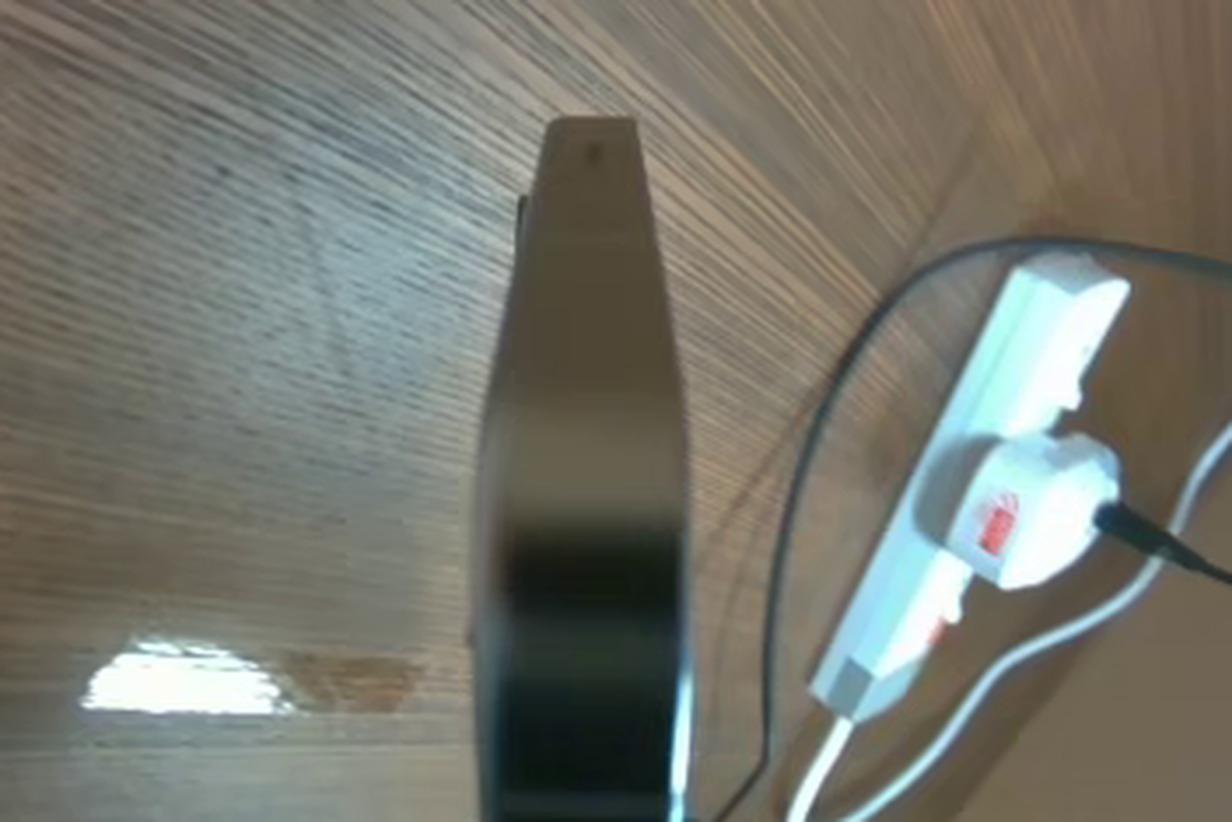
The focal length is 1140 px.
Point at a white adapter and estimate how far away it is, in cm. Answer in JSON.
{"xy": [1002, 494], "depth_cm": 39.5}
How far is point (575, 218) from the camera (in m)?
0.079
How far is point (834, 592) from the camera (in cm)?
45.0
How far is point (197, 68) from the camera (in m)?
0.163
